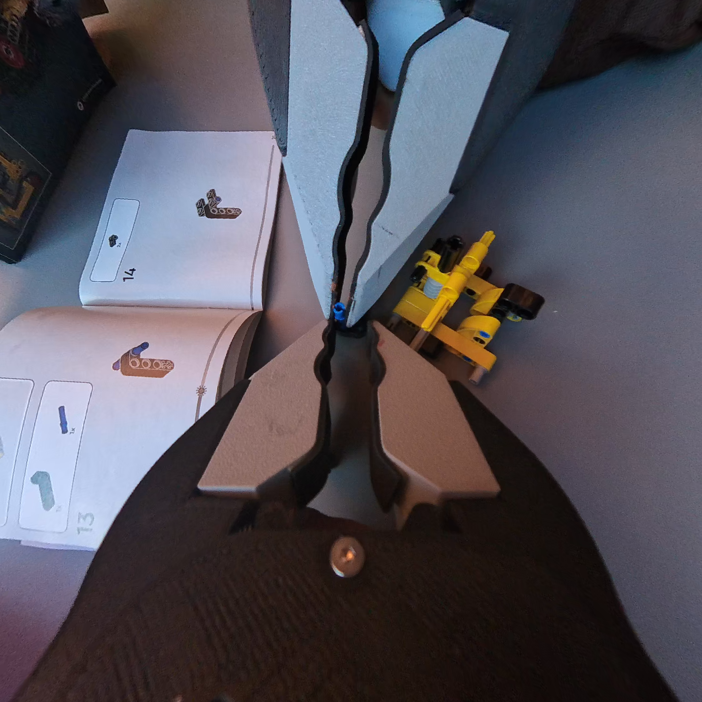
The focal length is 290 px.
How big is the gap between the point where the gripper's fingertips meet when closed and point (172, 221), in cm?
12.2

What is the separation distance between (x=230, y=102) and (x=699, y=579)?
0.35 m

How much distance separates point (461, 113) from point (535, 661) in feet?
0.41

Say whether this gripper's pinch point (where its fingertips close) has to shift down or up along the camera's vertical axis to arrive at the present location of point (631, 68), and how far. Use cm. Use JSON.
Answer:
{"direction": "up", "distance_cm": 16.6}

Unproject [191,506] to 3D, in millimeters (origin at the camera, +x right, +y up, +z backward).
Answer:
(-33, -32, -61)

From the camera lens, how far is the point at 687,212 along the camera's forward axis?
164mm

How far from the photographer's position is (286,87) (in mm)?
94

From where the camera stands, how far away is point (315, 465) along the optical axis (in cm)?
7.1

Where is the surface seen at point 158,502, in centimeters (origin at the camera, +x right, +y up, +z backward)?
(-4.0, -3.2, -6.2)

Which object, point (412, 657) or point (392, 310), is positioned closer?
point (412, 657)

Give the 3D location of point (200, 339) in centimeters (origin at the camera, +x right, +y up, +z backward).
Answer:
(-6.4, 0.5, -12.4)

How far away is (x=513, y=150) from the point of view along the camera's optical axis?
7.01 inches

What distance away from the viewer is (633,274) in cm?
15.7

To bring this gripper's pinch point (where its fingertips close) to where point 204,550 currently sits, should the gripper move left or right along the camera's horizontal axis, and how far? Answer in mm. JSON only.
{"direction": "left", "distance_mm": 25}

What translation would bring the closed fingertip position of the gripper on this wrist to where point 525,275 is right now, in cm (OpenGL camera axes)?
(9.5, 2.6, -0.7)

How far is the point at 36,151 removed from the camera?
168 millimetres

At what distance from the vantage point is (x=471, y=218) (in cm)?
16.9

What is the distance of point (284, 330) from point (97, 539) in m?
0.11

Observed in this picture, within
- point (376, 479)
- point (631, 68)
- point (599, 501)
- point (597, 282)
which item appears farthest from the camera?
point (631, 68)

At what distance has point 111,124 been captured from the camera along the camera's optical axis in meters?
0.19

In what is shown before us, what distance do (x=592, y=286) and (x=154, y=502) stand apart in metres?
0.20

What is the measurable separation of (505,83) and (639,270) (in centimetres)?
13.5

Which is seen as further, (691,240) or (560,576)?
(691,240)

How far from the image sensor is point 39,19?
15.3cm

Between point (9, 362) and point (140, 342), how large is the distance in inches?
2.00

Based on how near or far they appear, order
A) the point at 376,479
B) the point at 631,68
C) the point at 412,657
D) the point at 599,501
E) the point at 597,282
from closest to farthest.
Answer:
the point at 412,657 < the point at 376,479 < the point at 599,501 < the point at 597,282 < the point at 631,68

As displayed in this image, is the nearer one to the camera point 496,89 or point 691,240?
point 496,89
